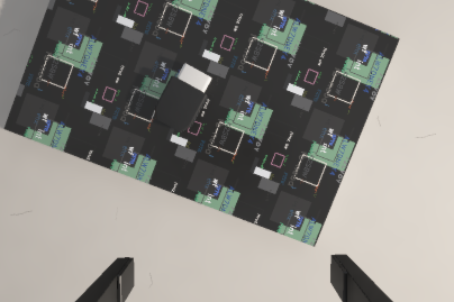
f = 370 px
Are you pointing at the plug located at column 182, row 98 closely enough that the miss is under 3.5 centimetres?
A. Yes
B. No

B

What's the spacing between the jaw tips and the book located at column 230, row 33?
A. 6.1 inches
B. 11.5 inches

A

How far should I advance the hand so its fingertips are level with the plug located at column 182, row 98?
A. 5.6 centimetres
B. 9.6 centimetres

B

